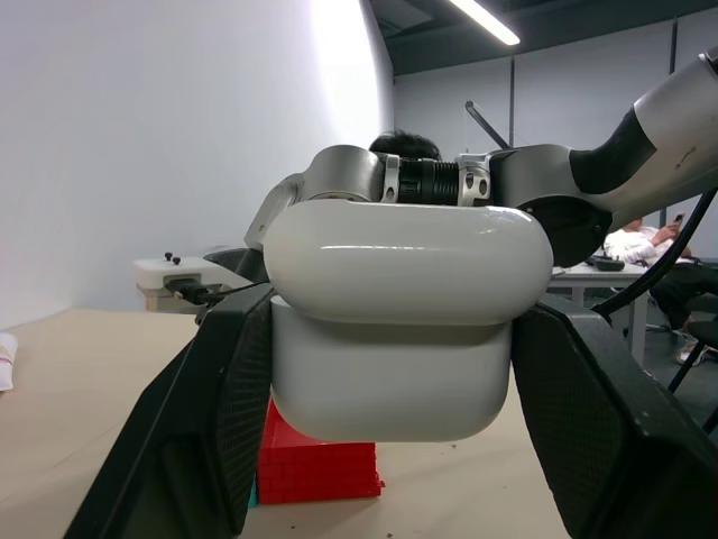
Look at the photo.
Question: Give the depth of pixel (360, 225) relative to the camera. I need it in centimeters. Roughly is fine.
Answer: Approximately 8 centimeters

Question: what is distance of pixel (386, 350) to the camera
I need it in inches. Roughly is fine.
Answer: Approximately 3 inches

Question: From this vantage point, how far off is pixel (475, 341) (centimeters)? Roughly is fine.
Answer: Approximately 9 centimeters

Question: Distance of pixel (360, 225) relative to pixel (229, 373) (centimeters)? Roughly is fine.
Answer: Approximately 3 centimeters

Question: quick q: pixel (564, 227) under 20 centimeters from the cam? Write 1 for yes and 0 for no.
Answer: 0

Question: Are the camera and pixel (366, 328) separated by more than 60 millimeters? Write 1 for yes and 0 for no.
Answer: 1

